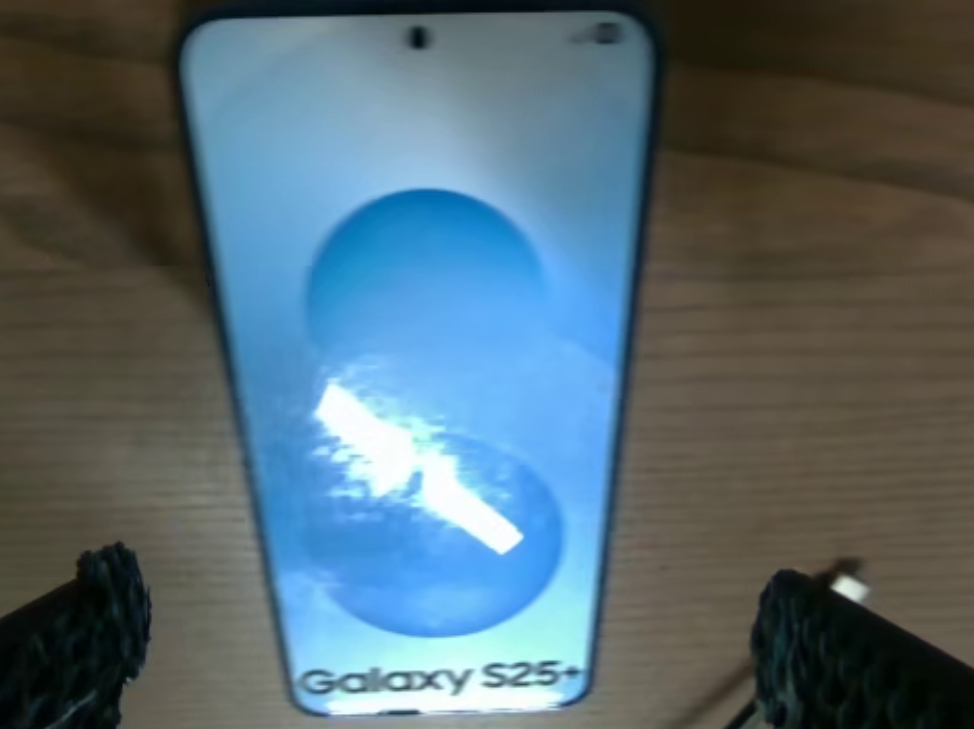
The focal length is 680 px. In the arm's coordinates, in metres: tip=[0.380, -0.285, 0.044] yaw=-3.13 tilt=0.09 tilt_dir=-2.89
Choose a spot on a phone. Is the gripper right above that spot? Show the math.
Phone: at (424, 142)
Where the gripper would land: (425, 456)
Error right in the image: about 0.001 m
Error up in the image: about 0.059 m
Image right, in the arm's axes = (cos(yaw), sin(yaw)) = (cos(-3.13), sin(-3.13)) = (-1.000, -0.012)
Image up, in the arm's axes = (-sin(yaw), cos(yaw)) = (0.012, -1.000)
Move = error right * image right + error up * image up = 0.001 * (-1.000, -0.012) + 0.059 * (0.012, -1.000) = (0.000, -0.059) m
Target = tip + move = (0.380, -0.285) + (0.000, -0.059) = (0.380, -0.344) m
Length of the move = sqrt(0.000^2 + (-0.059)^2) = 0.059 m
Lined up (within 0.02 m)? 0.059 >= 0.02, so no
